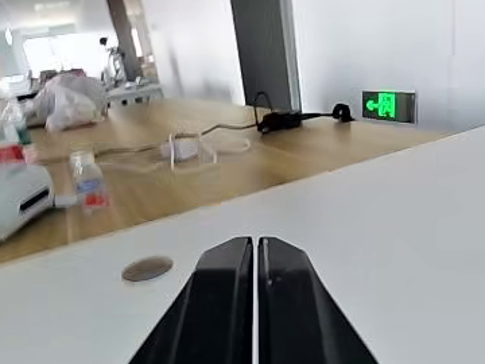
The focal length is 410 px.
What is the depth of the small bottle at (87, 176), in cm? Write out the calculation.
Physical size ≈ 7.9 cm
Opposite edges: (81, 151), (96, 209)
Apparent size = sqrt((96 - 81)^2 + (209 - 151)^2) = 60 px
Distance from the camera = focal length * physical size / apparent size = 410 * 7.9 / 60 = 54.0 cm
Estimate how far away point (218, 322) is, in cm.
6.4
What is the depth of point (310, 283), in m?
0.072
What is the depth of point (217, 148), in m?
0.818
